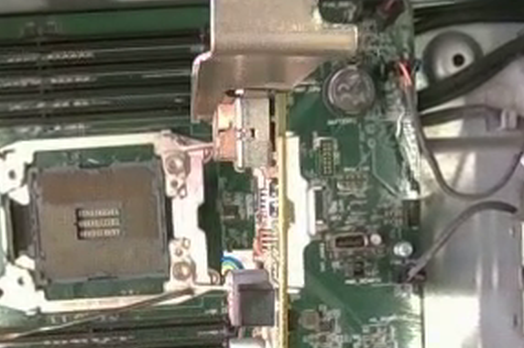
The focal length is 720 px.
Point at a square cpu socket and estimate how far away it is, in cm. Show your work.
Location: (99, 218)
Edge pixels: (30, 226), (166, 218)
Span in the image = sqrt((166 - 30)**2 + (226 - 218)**2) = 136 px
Actual span ~ 6.0 cm
Distance = focal length * actual span / span in the image = 720 * 6.0 / 136 = 31.8 cm
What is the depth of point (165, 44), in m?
0.31
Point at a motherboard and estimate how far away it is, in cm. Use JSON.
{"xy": [19, 286], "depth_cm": 32.0}
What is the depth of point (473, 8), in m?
0.33
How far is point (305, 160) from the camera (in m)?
0.32
